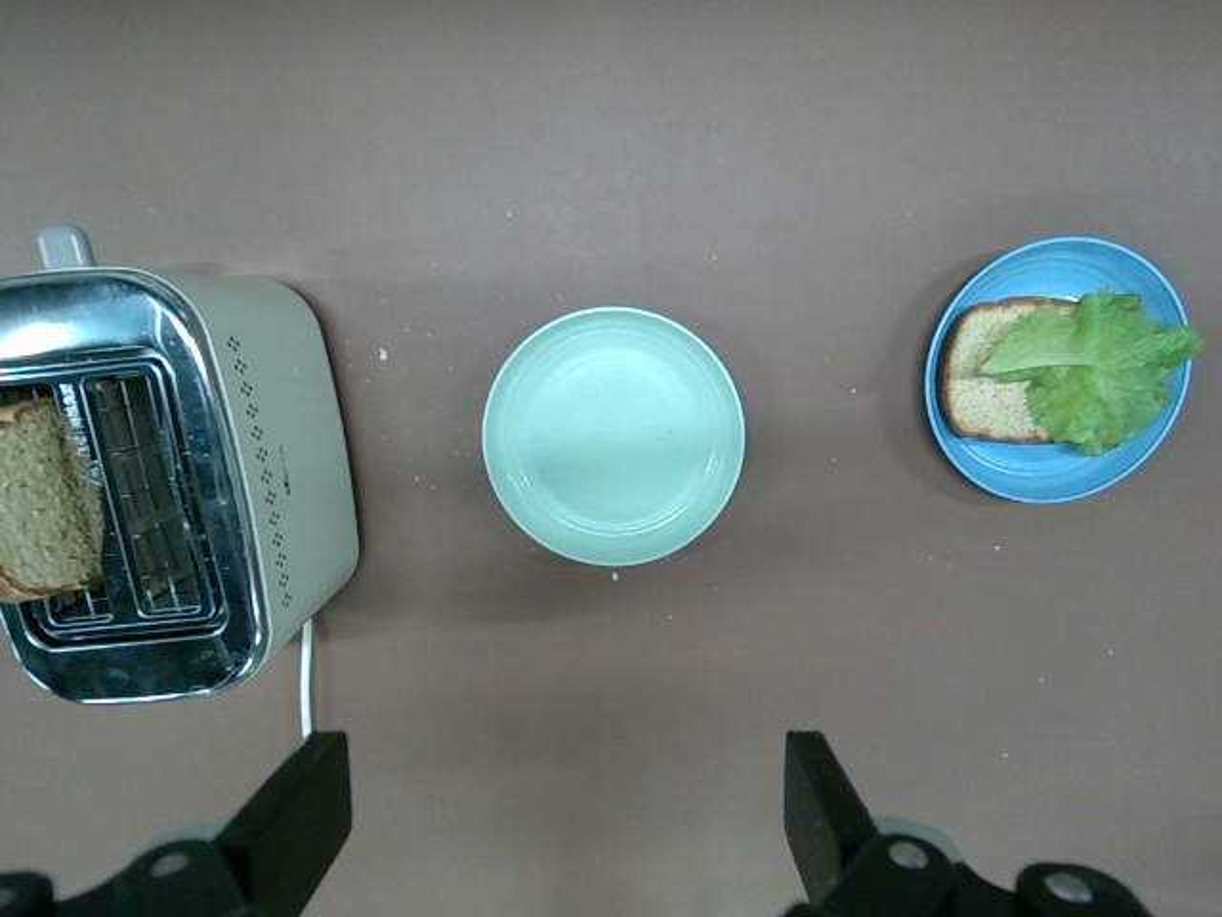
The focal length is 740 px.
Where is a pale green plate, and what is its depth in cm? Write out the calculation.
Position in the image: (615, 434)
Edges: (482, 437), (745, 437)
Span in the image = 745 - 482 = 263 px
Real span ~ 20.1 cm
Depth = focal length * real span / span in the image = 740 * 20.1 / 263 = 56.6 cm
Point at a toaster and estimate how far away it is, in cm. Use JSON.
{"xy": [289, 459], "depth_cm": 47.4}
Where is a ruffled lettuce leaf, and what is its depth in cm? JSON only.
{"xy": [1098, 363], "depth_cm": 54.1}
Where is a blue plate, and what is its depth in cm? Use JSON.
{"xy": [1047, 478], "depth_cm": 57.8}
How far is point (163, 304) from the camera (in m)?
0.389
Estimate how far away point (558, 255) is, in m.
0.558
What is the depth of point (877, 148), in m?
0.541
